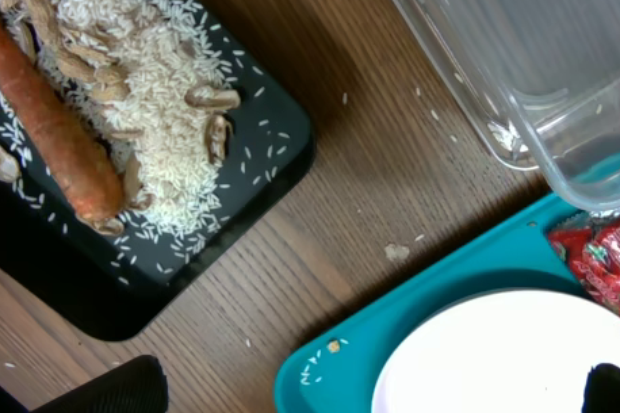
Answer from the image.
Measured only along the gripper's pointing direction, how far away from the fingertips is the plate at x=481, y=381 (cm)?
15.0 centimetres.

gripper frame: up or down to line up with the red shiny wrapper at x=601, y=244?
Down.

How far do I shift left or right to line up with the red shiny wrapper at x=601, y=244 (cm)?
Right 12.4 centimetres.

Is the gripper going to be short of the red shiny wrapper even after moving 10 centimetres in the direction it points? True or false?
True.

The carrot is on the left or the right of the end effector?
Left.

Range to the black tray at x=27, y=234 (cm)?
26.4 centimetres.

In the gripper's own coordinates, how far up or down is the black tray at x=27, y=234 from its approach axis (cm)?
Down 5.0 centimetres.

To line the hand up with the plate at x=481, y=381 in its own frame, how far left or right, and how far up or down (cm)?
Right 7.2 centimetres, down 15.5 centimetres.

